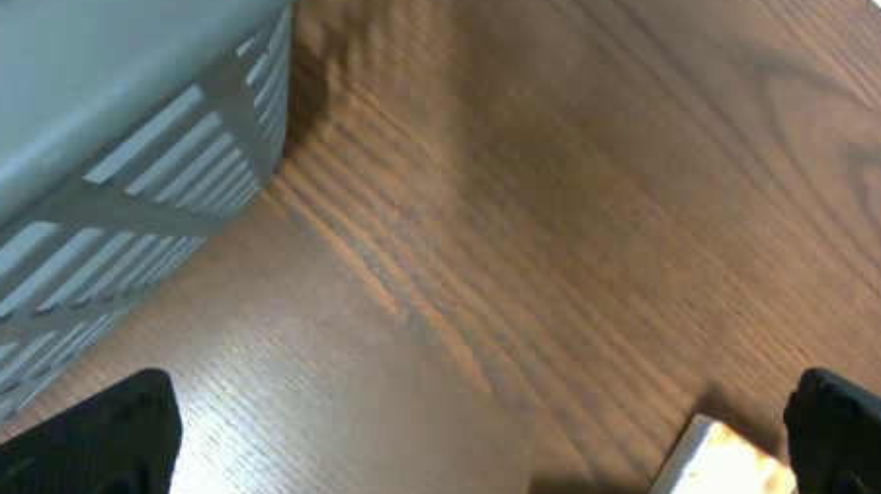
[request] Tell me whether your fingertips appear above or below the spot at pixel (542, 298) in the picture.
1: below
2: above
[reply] 1
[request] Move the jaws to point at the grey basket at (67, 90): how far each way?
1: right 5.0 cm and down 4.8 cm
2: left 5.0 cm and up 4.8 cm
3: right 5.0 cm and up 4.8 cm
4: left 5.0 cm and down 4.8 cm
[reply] 2
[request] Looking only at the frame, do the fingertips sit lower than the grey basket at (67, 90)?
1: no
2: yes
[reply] 2
